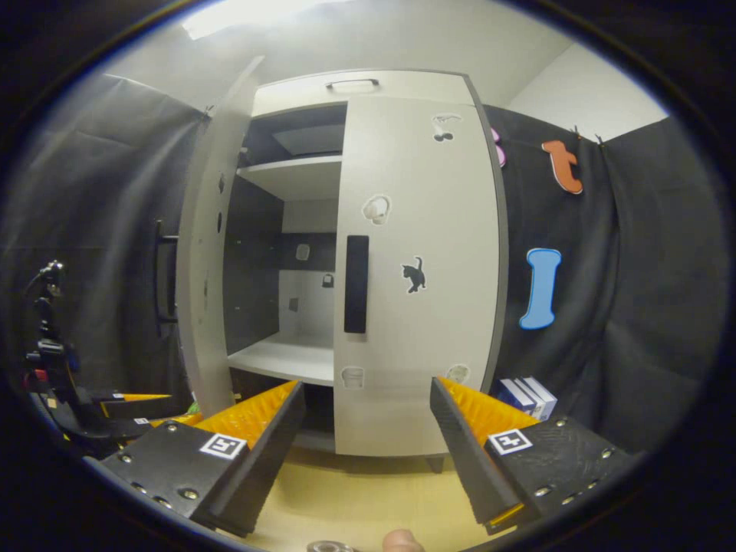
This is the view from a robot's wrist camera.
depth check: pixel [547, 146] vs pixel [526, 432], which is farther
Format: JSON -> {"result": "pixel [547, 146]"}
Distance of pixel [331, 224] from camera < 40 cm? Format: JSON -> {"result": false}
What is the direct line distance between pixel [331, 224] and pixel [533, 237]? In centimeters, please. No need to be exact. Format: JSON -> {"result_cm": 65}
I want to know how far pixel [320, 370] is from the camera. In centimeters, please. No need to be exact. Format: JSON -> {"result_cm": 45}
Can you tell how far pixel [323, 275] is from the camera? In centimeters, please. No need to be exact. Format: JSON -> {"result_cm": 69}
